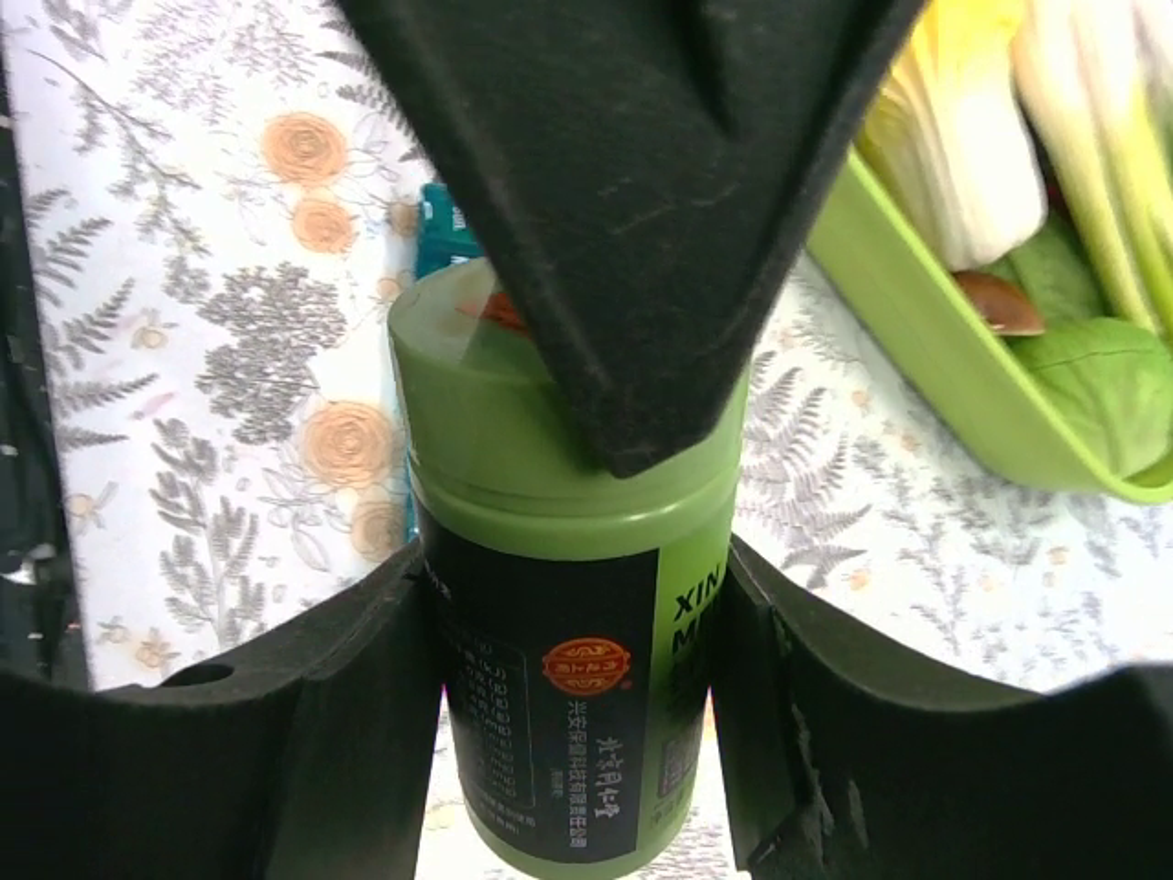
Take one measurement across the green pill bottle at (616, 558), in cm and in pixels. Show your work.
True span ≈ 4.4 cm
Endpoints: (429, 586), (726, 542)
Span in the image = √((726 - 429)² + (586 - 542)²) = 300 px
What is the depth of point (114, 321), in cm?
29.5
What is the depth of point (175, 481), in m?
0.289
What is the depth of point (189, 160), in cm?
32.1
